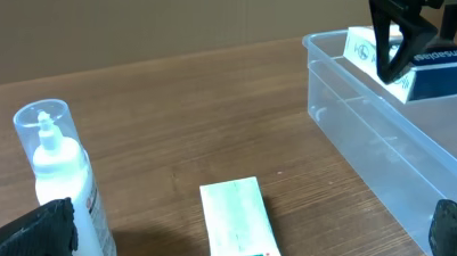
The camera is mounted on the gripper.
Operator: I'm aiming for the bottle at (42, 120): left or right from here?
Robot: left
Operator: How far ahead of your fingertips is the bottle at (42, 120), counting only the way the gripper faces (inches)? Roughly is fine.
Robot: 4
